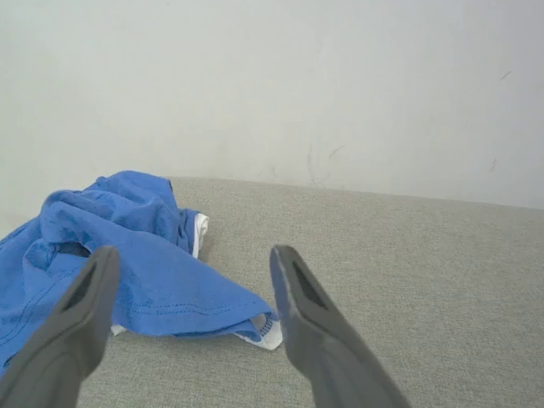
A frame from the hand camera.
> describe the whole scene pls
A crumpled blue cloth item with some white showing at its edges lies on a grey textured surface, at the left of the view. Two dark gripper fingers reach in from the bottom, and a plain pale wall with a few scuff marks is behind.
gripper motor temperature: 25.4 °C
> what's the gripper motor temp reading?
25.4 °C
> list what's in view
crumpled fabric item, gripper fingers, grey surface, pale wall
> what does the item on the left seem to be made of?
It looks like soft woven or knit fabric.
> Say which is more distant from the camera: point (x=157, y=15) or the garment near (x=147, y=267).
Point (x=157, y=15) sits farther back.
